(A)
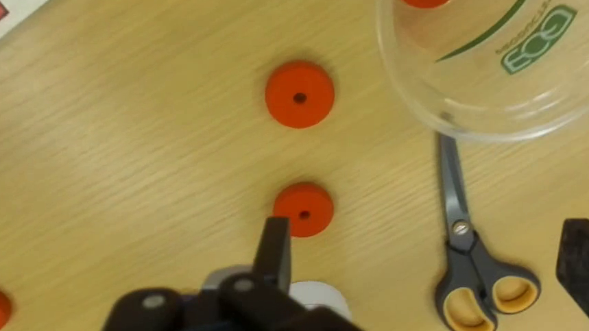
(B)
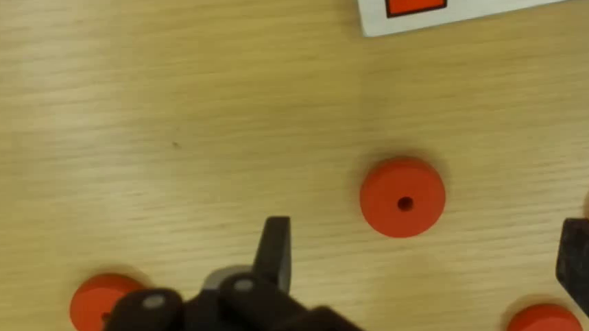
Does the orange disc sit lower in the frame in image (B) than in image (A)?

yes

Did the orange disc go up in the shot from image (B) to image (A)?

yes

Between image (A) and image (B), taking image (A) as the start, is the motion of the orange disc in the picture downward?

yes

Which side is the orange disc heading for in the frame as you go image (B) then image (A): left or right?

left

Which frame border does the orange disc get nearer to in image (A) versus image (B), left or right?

left

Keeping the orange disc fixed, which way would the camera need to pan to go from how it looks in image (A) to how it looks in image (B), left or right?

left

